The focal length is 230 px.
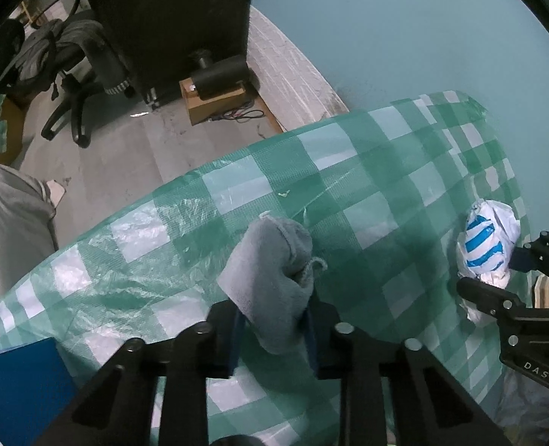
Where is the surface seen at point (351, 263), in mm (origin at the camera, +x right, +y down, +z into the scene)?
(50, 27, 144)

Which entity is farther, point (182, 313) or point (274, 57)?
point (274, 57)

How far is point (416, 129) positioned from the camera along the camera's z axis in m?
0.170

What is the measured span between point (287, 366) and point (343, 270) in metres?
0.072

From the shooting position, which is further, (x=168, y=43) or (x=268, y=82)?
(x=268, y=82)

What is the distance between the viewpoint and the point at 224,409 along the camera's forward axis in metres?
0.118

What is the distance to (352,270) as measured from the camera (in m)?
0.143

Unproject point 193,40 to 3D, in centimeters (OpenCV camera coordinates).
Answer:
(-28.0, -64.2, 59.2)

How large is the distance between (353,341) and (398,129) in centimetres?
17.3

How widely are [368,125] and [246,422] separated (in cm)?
24.0

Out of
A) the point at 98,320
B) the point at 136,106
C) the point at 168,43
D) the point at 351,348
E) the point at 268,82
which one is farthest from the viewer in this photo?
the point at 136,106

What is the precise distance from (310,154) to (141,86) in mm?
897

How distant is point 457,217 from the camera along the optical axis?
6.41 inches

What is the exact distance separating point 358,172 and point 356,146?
21 mm

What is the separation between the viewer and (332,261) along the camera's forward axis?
0.143 meters

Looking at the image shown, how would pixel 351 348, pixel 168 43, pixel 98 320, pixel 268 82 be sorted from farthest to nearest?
pixel 268 82, pixel 168 43, pixel 98 320, pixel 351 348

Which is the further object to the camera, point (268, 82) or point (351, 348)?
point (268, 82)

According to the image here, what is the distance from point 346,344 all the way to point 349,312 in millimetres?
75

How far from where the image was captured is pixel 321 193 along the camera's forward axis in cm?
14.8

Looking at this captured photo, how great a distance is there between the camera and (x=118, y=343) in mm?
115

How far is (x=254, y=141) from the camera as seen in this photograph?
0.887 meters

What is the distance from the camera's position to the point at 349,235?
5.77 inches

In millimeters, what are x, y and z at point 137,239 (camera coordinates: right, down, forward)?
(-85, 10, 127)
